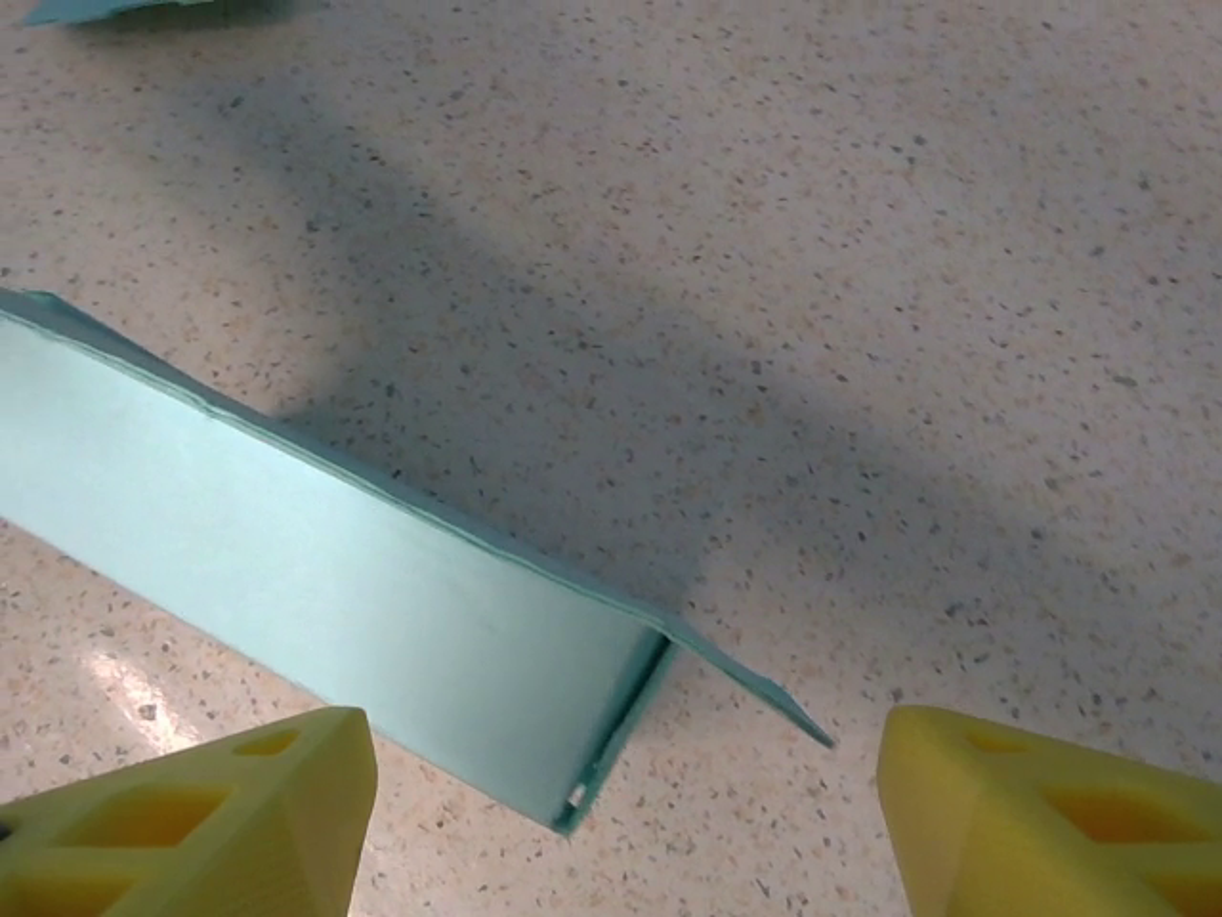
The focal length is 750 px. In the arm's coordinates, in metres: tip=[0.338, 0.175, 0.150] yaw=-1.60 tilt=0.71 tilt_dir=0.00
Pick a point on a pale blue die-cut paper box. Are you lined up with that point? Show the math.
Pale blue die-cut paper box: at (499, 663)
Going straight down, the gripper lands at: (629, 717)
Gap right in the image ~ -0.023 m
Gap up in the image ~ 0.009 m
Image right, in the arm's axes = (cos(yaw), sin(yaw)) = (cos(-1.60), sin(-1.60)) = (-0.029, -1.000)
Image up, in the arm's axes = (-sin(yaw), cos(yaw)) = (1.000, -0.029)
Move = gap right * image right + gap up * image up = -0.023 * (-0.029, -1.000) + 0.009 * (1.000, -0.029) = (0.010, 0.023) m
New position = tip + move = (0.338, 0.175) + (0.010, 0.023) = (0.348, 0.198) m
Distance to move = sqrt(0.010**2 + 0.023**2) = 0.025 m
Lined up (within 0.02 m)? 0.025 >= 0.02, so no
